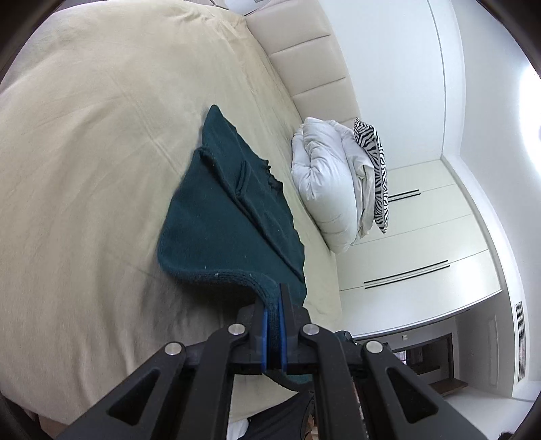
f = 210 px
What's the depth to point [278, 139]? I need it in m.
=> I'd say 0.755 meters.
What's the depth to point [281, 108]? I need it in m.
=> I'd say 1.019 meters.
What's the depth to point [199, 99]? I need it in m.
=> I'd say 0.289 meters.
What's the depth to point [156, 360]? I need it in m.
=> I'd say 0.056 meters.
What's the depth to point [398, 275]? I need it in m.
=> I'd say 1.679 meters.
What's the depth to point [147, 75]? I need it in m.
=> I'd say 0.176 meters.
